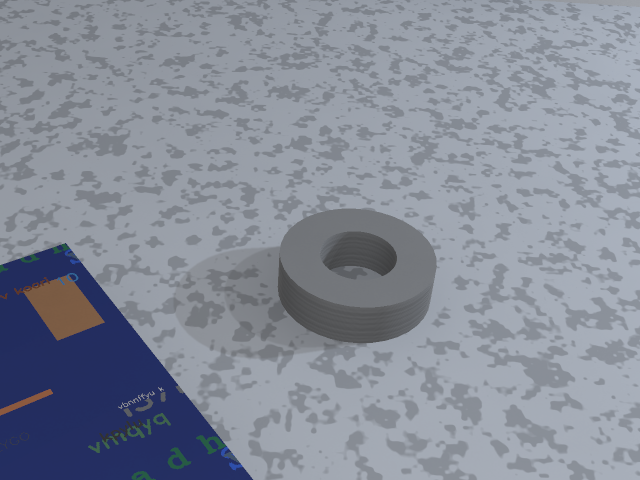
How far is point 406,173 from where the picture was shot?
0.480m

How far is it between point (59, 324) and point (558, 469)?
0.615 feet

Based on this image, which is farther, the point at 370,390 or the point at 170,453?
the point at 370,390

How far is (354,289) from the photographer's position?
0.377m

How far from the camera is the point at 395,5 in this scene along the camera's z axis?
0.640 meters

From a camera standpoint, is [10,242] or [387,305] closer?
[387,305]

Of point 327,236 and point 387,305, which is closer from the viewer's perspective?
point 387,305

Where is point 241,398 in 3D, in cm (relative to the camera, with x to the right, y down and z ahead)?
(-2.9, 5.8, 35.3)

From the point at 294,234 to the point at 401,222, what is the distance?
0.048m

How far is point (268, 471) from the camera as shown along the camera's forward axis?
1.076ft

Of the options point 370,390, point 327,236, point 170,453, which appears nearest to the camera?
point 170,453

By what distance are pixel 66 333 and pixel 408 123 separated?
24.0 cm

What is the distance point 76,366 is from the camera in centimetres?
33.8

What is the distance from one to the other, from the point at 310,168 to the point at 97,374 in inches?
7.08

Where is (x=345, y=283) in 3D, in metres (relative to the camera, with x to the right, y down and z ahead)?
(0.010, 0.017, 0.380)

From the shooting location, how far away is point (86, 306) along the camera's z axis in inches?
14.28

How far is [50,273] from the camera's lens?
376 millimetres

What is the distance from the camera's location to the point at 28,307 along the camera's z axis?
36.0cm

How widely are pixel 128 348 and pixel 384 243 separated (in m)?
0.119

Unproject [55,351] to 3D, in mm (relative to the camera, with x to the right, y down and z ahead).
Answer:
(-95, 40, 343)

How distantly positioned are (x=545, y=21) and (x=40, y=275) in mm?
401

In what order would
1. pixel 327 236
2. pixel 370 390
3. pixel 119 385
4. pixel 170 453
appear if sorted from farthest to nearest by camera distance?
pixel 327 236
pixel 370 390
pixel 119 385
pixel 170 453

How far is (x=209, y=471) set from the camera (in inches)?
12.04
